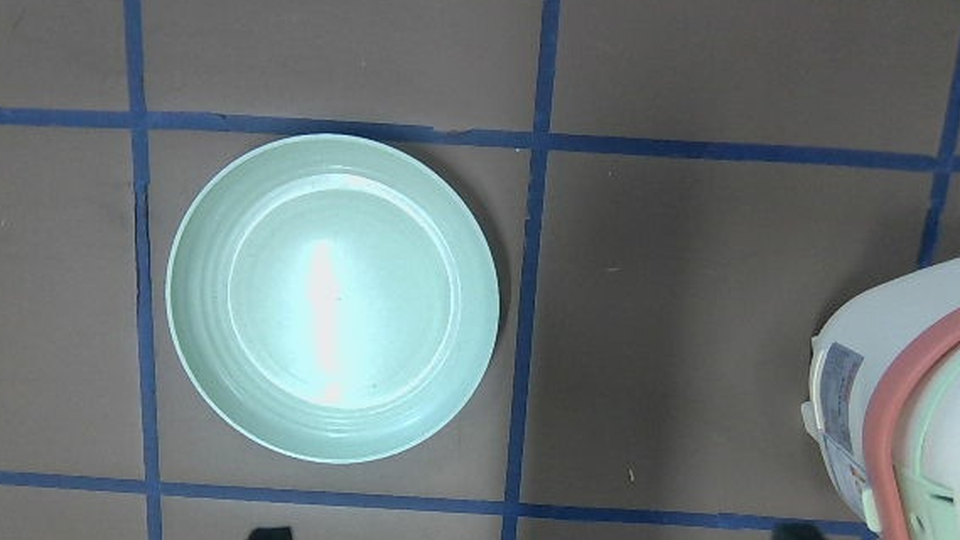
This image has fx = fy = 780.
Question: Hey, how wide's the green plate located at (x=334, y=296)?
Answer: 20.5 centimetres

Question: What's the depth to the green plate located at (x=334, y=296)?
Answer: 48.7 centimetres

